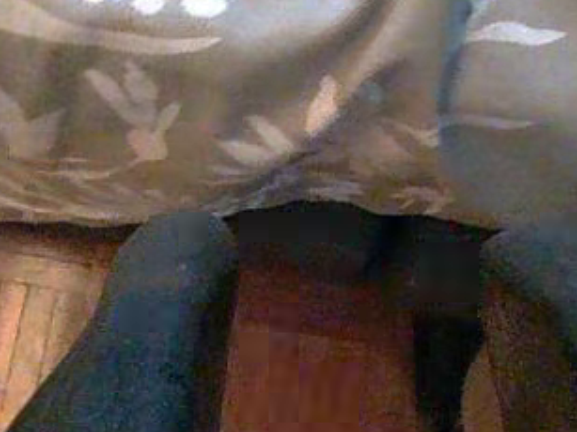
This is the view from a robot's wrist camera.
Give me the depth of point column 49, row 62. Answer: Its depth is about 19.4 cm.
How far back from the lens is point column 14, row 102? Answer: 21.0 cm from the camera.
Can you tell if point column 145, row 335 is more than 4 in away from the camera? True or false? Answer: False
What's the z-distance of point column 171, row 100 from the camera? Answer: The depth is 19.7 cm.
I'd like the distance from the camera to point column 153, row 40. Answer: Looks like 18.3 cm.
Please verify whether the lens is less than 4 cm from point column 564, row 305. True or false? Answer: False
